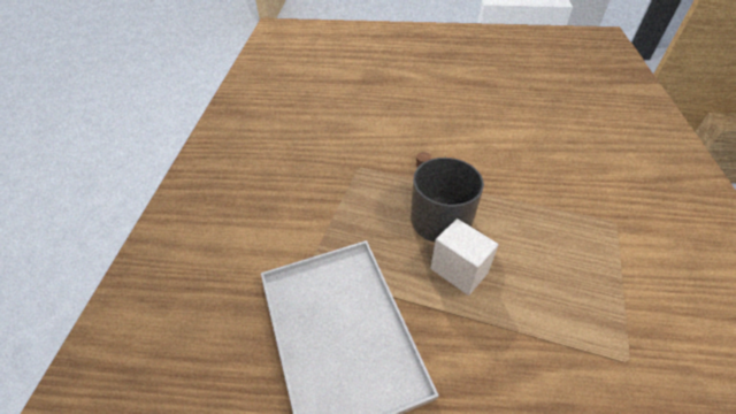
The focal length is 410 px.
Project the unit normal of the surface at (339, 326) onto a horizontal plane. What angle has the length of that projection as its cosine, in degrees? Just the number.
90
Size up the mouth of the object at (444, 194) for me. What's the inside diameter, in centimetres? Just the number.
9.8
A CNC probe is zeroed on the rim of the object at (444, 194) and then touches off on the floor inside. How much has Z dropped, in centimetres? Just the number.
8.7
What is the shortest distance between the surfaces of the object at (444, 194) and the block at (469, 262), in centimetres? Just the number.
0.9
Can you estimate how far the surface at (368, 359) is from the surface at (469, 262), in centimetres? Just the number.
17.9
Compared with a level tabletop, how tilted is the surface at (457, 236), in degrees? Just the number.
0
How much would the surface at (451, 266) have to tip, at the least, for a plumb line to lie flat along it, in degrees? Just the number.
0
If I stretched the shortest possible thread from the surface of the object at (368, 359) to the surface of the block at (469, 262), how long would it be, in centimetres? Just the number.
7.4
